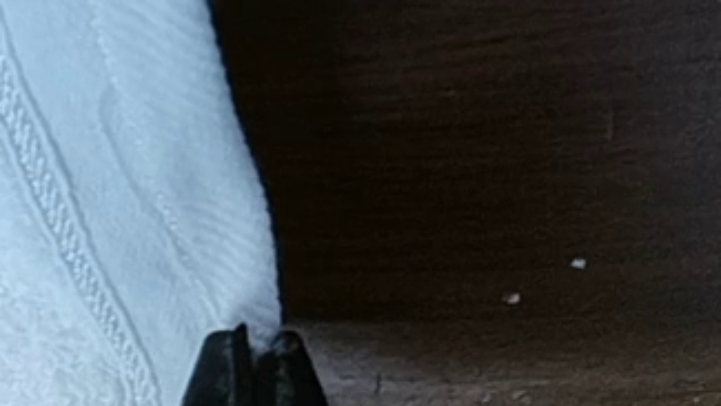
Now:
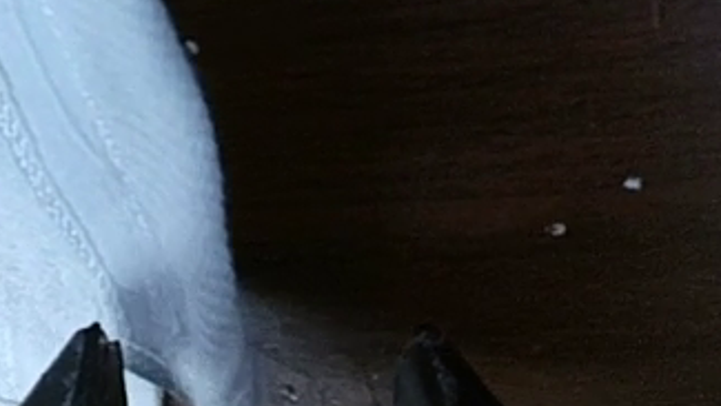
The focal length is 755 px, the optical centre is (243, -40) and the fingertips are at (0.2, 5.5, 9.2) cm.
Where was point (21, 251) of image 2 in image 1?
[32, 334]
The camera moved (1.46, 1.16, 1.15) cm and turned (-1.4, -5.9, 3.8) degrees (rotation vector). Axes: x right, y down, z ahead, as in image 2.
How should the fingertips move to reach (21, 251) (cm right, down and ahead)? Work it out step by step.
Match in image 1: (32, 334)
Lens distortion: large, but it has little effect on this depth
Without the rotation = (32, 334) rotated by (1.4, 5.9, -3.8) degrees = (139, 314)
Disparity in x = 139 - 21 = 118 px
Pixels from centre = 139 - 243 = -104 px
Depth = (focal length * move right - pixels from centre * move ahead) / disparity = (755 * 1.46 - (-104) * 1.15) / 118 = (1102.3 - (-119.6)) / 118 = 1221.9 / 118 = 10.4 cm
Right of the camera ≈ -3.3 cm
Down from the camera ≈ 4.3 cm
From the fingertips = (right, down, depth) - fingertips = (-3.3, 4.3, 10.4) - (0.2, 5.5, 9.2) = (-3.5, -1.2, 1.2) cm
Would the fingertips close on that exact spot? maybe
